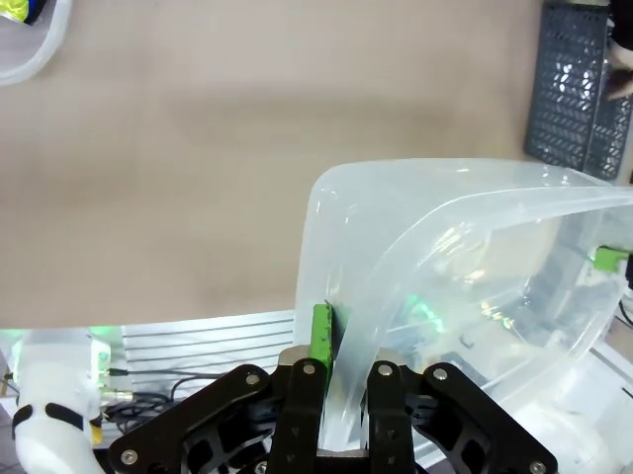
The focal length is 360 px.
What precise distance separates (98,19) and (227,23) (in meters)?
0.120

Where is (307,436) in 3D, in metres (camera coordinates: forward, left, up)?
(0.080, 0.002, -0.048)

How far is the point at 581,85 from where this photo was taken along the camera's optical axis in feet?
1.259

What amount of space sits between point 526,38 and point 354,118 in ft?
1.123

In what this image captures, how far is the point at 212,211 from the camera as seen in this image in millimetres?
359

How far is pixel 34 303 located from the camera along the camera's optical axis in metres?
0.307

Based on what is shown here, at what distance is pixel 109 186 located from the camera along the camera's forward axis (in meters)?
0.299

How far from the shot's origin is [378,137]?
1.322 feet

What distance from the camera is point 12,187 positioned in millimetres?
250

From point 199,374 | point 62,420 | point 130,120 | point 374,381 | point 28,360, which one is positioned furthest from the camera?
point 199,374

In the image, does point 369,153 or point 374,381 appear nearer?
point 374,381

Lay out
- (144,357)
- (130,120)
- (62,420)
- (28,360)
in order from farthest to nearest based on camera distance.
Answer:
(144,357), (28,360), (62,420), (130,120)

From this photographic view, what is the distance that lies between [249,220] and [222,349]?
35.5 cm

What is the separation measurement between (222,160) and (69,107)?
16.0 centimetres

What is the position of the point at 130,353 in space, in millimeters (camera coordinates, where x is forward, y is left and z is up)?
(547, 325, -194)

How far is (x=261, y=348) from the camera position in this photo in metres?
0.680

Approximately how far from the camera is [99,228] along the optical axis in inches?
12.27

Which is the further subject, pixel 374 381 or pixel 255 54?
pixel 255 54

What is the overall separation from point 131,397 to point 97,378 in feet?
0.289

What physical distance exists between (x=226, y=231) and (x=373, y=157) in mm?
190

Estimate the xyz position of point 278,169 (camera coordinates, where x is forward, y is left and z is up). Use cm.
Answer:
(36.9, 4.0, 7.6)

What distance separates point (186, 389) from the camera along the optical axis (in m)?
0.640

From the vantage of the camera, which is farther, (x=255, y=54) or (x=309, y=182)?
(x=309, y=182)
